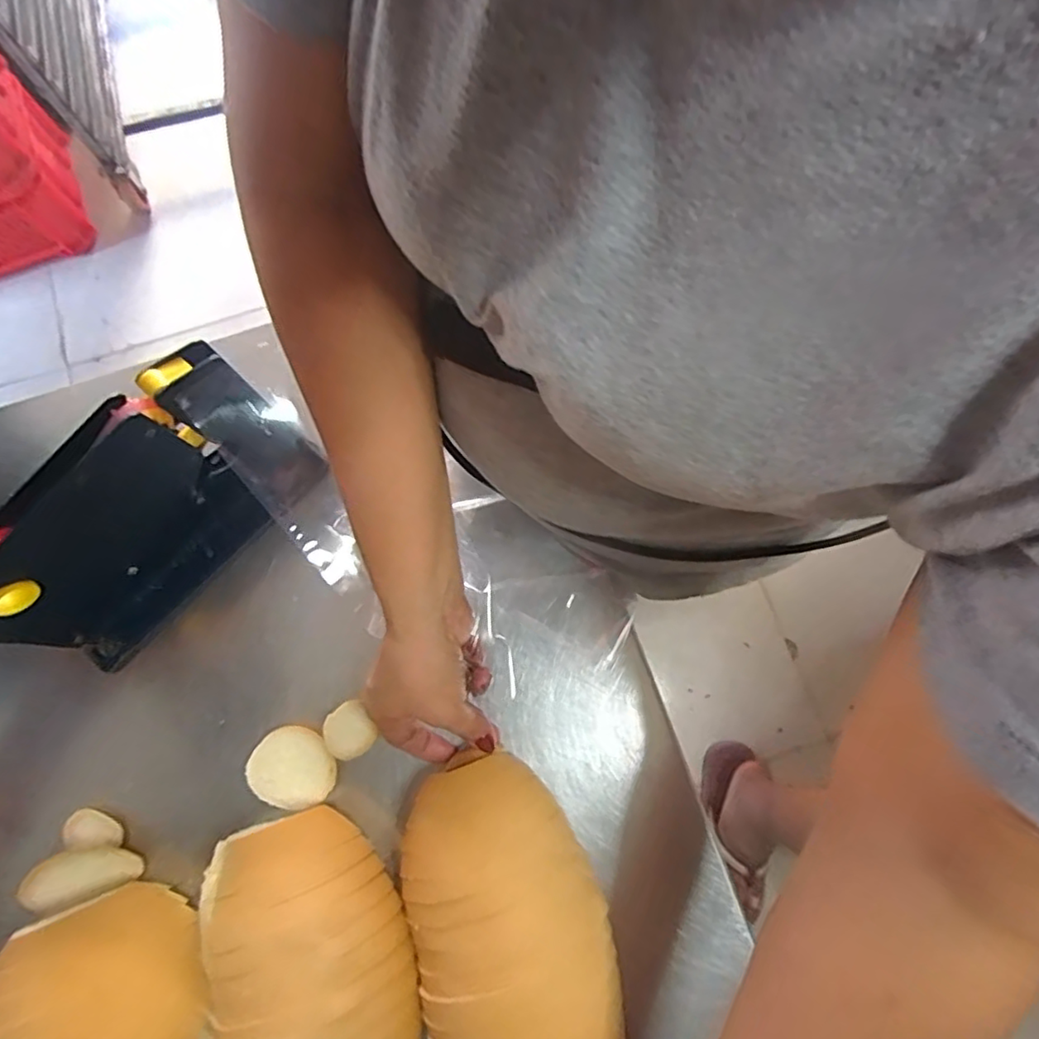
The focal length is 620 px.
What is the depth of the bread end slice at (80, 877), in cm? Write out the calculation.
Edge pixels: (17, 900), (134, 852)
Physical size ~ 8.2 cm
Apparent size = sqrt((134 - 17)**2 + (900 - 852)**2) = 126 px
Distance from the camera = focal length * physical size / apparent size = 620 * 8.2 / 126 = 40.3 cm
